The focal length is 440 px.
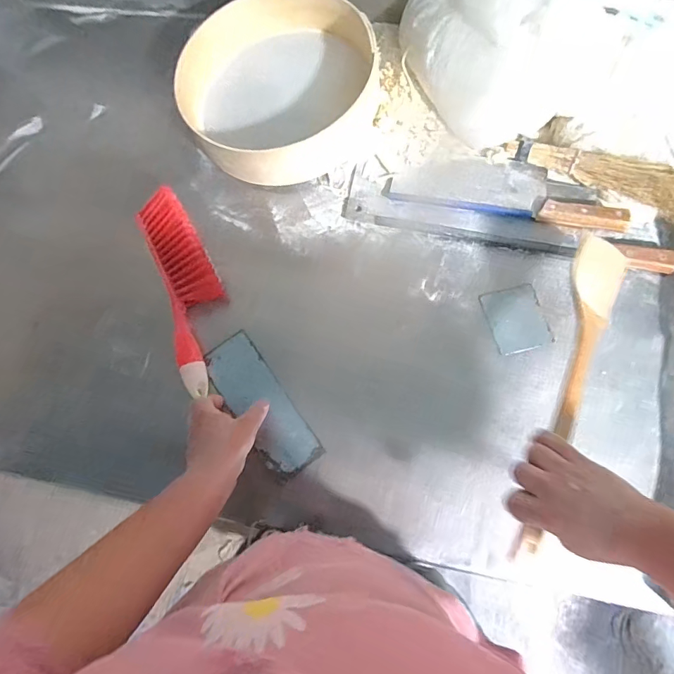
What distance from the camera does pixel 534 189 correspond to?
611 mm

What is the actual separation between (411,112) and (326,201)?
0.598ft

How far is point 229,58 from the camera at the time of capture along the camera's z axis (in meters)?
0.689

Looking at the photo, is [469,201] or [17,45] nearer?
[469,201]

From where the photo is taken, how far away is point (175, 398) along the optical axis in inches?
24.38

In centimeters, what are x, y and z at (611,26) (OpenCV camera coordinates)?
(36.6, -41.4, 55.8)

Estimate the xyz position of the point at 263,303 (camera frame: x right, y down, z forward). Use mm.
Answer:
(-102, -48, 616)

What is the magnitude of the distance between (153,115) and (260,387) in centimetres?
52.5

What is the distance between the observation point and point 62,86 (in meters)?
0.768

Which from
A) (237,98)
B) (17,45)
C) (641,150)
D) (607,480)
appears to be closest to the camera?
(607,480)

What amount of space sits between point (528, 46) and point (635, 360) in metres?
0.433

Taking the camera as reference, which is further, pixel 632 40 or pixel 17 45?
pixel 17 45

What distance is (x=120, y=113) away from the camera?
74.9 cm

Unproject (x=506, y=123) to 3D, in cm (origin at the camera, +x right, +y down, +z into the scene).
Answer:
(24.4, -30.6, 61.0)

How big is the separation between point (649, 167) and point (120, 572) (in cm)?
73.7

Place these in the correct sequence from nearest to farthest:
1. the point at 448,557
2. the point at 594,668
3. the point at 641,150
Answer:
the point at 448,557 < the point at 641,150 < the point at 594,668

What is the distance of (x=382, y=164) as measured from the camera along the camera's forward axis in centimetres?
65.0

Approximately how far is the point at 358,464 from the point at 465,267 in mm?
305

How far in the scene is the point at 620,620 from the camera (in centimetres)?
122.9

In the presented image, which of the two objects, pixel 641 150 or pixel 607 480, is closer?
pixel 607 480

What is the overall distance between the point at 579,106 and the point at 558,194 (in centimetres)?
12.1

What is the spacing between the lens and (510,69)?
0.567 metres

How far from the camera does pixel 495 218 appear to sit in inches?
24.21
